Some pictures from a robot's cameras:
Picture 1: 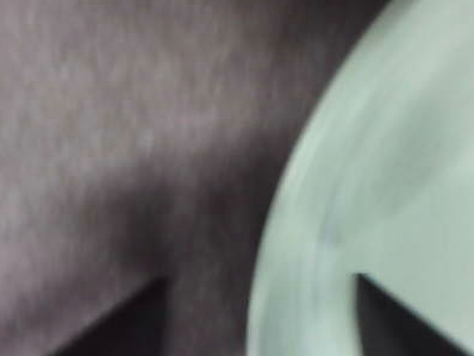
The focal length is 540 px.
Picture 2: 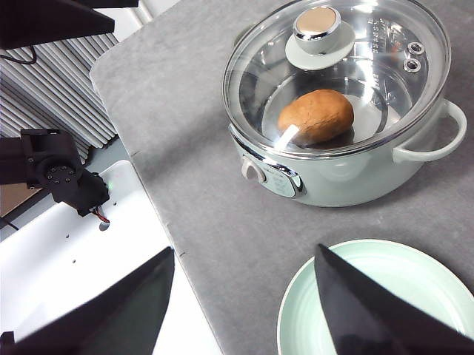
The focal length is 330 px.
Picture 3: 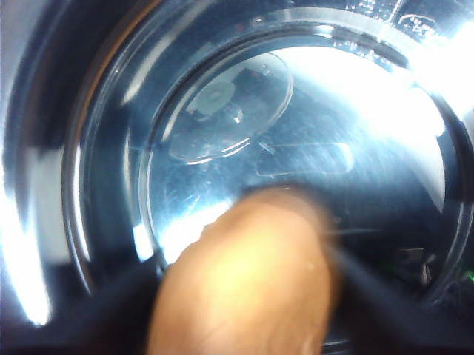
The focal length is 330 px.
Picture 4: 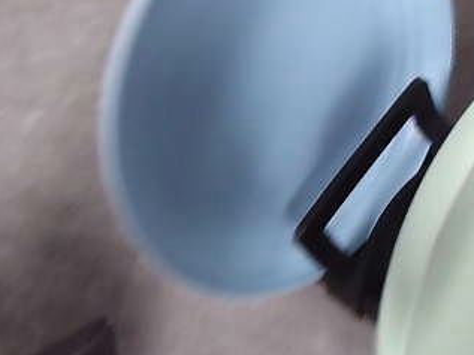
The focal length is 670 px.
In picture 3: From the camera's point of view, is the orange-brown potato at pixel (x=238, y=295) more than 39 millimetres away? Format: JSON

{"result": true}

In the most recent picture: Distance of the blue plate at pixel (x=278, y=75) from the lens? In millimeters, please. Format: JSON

{"result_mm": 334}

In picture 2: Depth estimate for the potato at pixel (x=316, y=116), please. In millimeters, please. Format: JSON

{"result_mm": 388}

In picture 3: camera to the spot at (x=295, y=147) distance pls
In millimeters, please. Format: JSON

{"result_mm": 147}

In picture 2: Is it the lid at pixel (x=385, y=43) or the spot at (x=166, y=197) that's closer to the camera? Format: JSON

{"result": "lid at pixel (x=385, y=43)"}

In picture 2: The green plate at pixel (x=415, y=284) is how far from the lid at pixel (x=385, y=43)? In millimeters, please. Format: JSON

{"result_mm": 275}

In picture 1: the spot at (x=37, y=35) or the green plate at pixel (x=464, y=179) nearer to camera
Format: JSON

{"result": "spot at (x=37, y=35)"}

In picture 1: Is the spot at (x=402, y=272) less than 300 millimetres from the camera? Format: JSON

{"result": true}

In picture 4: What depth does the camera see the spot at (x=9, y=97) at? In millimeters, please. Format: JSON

{"result_mm": 559}

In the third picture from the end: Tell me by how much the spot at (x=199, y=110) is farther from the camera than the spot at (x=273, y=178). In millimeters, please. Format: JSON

{"result_mm": 220}

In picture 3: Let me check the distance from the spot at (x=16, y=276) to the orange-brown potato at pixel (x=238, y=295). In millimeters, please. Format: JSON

{"result_mm": 98}

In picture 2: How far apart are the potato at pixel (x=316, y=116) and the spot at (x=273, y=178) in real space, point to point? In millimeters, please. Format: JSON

{"result_mm": 89}

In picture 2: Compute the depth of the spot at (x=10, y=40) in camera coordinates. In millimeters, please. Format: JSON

{"result_mm": 281}

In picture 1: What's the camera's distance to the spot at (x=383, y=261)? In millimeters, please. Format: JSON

{"result_mm": 131}

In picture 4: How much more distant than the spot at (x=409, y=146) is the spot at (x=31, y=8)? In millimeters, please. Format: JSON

{"result_mm": 223}

